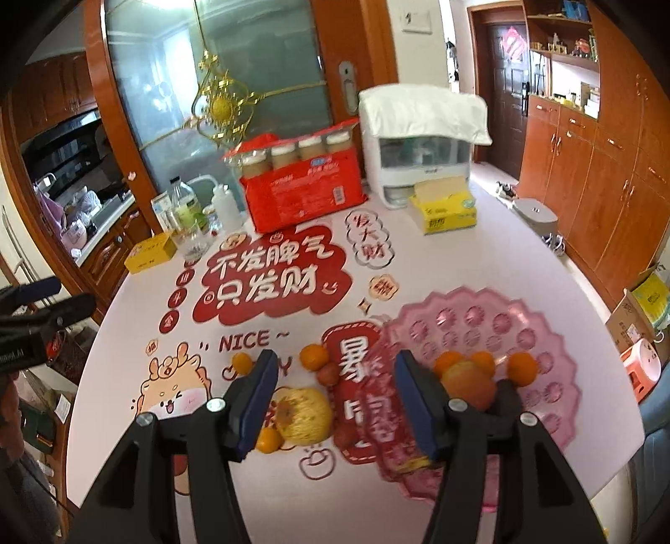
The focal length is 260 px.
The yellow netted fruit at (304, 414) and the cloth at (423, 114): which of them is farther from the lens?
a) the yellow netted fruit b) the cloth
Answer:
b) the cloth
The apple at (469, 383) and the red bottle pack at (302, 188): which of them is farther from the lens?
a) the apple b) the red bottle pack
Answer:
b) the red bottle pack
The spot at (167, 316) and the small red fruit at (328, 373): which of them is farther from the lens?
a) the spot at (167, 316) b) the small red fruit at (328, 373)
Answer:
a) the spot at (167, 316)
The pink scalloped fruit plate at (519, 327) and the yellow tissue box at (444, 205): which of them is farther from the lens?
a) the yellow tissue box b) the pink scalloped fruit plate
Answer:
a) the yellow tissue box
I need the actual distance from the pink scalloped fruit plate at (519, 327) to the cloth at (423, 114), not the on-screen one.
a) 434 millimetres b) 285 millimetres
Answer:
a) 434 millimetres
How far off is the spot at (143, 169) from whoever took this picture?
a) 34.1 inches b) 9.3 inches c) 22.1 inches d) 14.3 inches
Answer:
c) 22.1 inches
